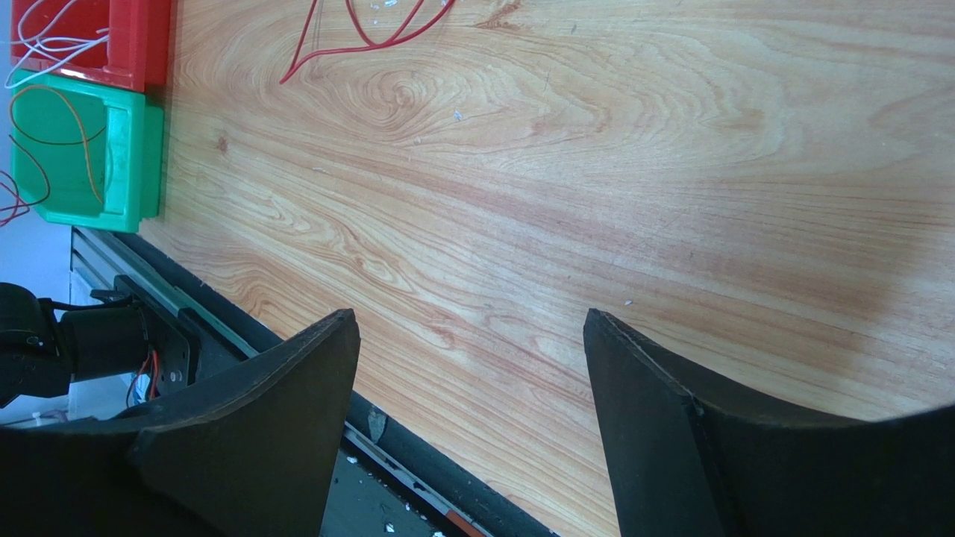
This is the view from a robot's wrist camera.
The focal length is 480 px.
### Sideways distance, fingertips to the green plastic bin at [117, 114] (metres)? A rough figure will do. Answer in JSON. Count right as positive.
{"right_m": -0.30}

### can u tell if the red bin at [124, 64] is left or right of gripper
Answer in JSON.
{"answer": "left"}

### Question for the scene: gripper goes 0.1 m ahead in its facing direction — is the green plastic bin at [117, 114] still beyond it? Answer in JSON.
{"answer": true}

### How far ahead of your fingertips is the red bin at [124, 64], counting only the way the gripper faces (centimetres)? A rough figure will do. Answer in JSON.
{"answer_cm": 30}

